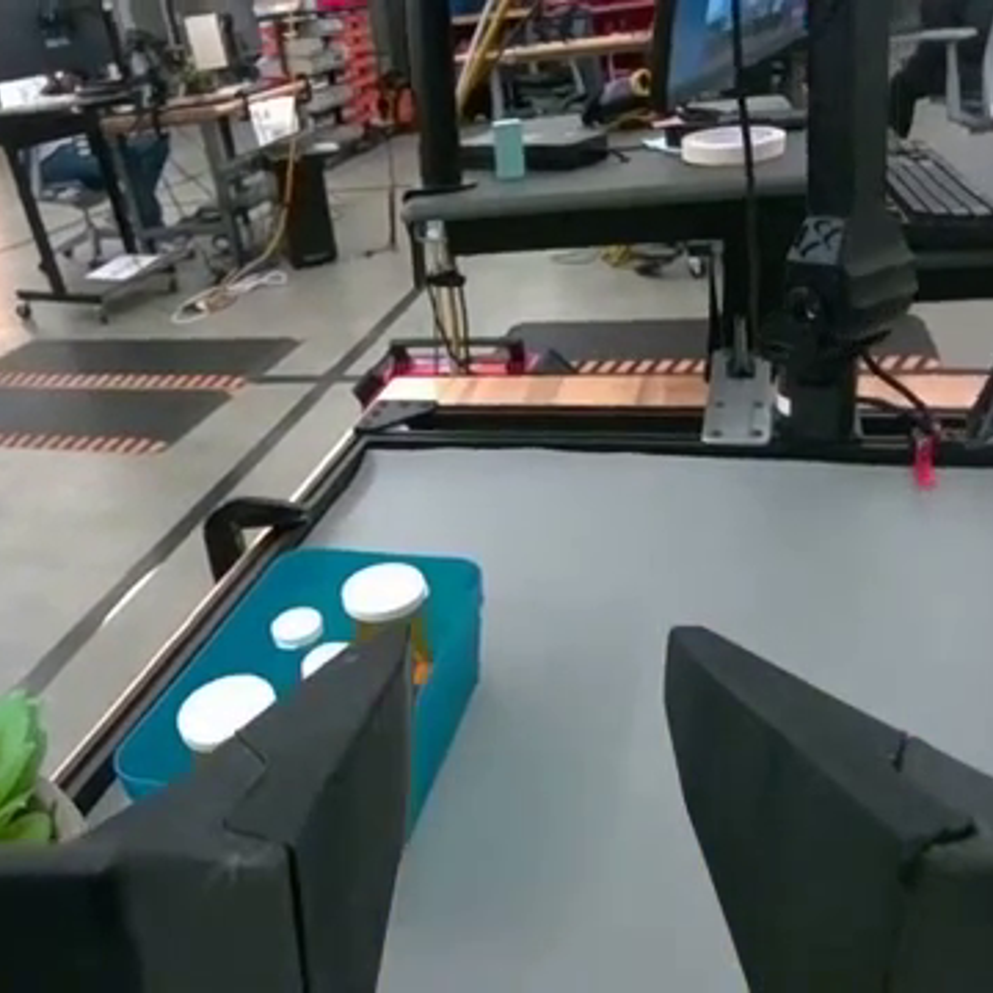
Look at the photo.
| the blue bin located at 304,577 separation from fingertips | 0.43 metres |
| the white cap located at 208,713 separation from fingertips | 0.33 metres |
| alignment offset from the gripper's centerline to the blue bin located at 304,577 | left: 0.10 metres, then down: 0.16 metres |
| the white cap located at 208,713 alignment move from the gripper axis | left: 0.13 metres, then down: 0.17 metres |
